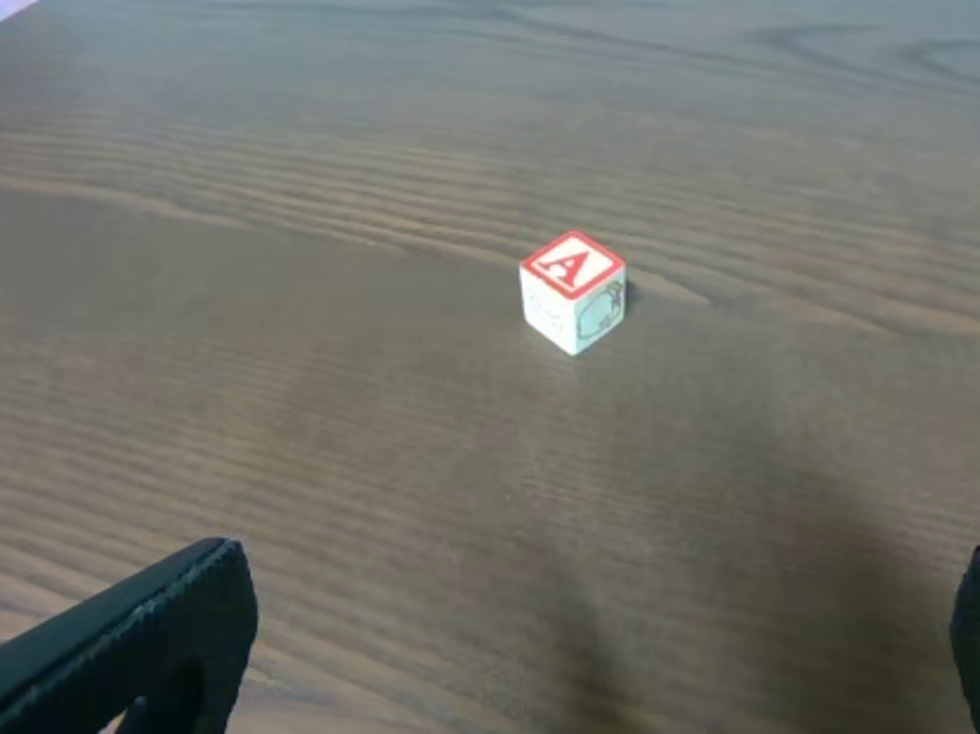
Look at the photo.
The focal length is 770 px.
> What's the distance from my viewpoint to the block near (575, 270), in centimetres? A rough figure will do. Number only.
29
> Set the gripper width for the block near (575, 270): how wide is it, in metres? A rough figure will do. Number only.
0.04
